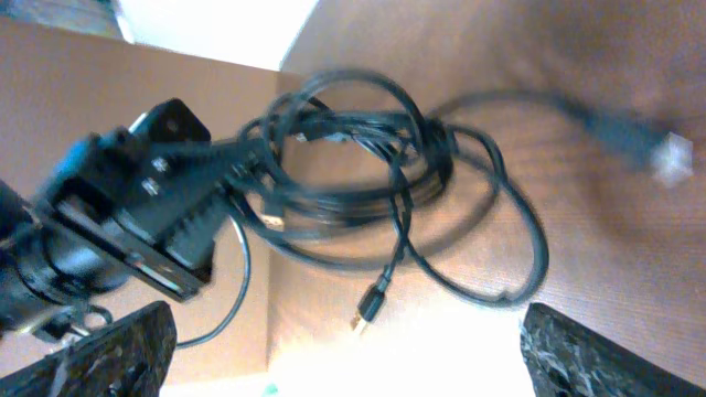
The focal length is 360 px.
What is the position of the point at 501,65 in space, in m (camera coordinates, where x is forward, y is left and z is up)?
(0.258, -0.110, 0.095)

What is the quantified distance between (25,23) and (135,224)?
3.063 ft

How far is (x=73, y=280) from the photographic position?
0.677ft

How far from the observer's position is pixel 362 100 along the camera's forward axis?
1.561 feet

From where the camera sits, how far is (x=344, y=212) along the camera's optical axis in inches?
6.84

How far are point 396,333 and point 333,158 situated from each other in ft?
0.945

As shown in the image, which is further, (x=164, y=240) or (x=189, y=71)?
(x=189, y=71)

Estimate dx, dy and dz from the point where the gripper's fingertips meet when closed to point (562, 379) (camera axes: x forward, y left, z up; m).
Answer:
(-0.013, -0.049, -0.007)

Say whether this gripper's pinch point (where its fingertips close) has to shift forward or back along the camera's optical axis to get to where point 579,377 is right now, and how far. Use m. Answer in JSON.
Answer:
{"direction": "back", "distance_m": 0.019}

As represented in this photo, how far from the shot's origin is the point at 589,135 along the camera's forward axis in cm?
19.7

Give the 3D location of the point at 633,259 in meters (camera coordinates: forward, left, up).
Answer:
(0.174, -0.139, -0.031)

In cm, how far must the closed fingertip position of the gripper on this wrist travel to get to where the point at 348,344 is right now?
41.1

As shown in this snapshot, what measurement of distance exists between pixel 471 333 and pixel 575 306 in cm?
9.0

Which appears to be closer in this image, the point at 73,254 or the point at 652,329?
the point at 652,329

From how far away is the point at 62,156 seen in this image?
782mm

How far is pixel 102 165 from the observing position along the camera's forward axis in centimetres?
19.9

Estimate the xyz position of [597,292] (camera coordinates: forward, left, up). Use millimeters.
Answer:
(189, -132, -51)

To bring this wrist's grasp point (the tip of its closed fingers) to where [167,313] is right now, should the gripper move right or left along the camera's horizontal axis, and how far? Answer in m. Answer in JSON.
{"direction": "left", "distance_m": 0.046}

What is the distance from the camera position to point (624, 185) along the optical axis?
17.9cm

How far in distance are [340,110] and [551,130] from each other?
366mm

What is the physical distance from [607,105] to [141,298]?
909 millimetres

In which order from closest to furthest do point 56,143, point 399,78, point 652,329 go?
point 652,329 → point 399,78 → point 56,143

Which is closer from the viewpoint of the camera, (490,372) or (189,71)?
(490,372)

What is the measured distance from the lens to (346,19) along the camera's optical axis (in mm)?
544

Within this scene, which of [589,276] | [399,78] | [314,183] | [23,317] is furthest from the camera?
[314,183]

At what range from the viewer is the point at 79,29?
831 mm

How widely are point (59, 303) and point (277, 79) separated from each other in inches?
34.38
